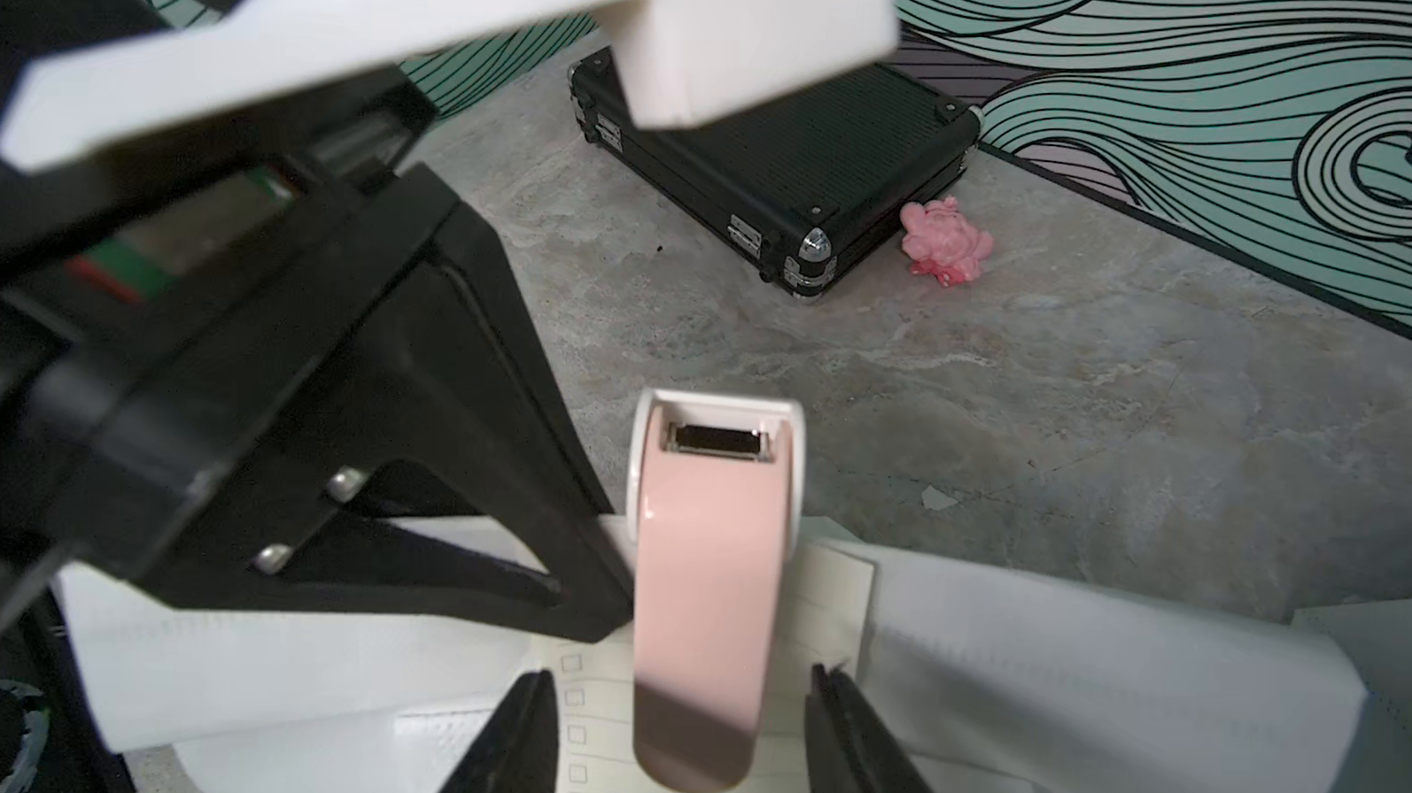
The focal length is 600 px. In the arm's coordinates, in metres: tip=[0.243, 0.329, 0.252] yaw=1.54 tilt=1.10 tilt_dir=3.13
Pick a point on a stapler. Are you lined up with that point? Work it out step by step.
Stapler: pixel (702, 606)
Going straight down, the gripper lands at: (678, 726)
Error right in the picture ≈ 0.005 m
Error up in the picture ≈ 0.015 m
Picture right, in the arm's axes = (cos(yaw), sin(yaw)) = (cos(1.54), sin(1.54)) = (0.031, 1.000)
Picture up, in the arm's axes = (-sin(yaw), cos(yaw)) = (-1.000, 0.031)
Move = error right × picture right + error up × picture up = 0.005 × (0.031, 1.000) + 0.015 × (-1.000, 0.031) = (-0.015, 0.005) m
Goal = tip + move = (0.243, 0.329) + (-0.015, 0.005) = (0.228, 0.334) m
Length of the move = √((-0.015)² + 0.005²) = 0.016 m
Lined up (within 0.02 m)? 0.016 < 0.02, so yes
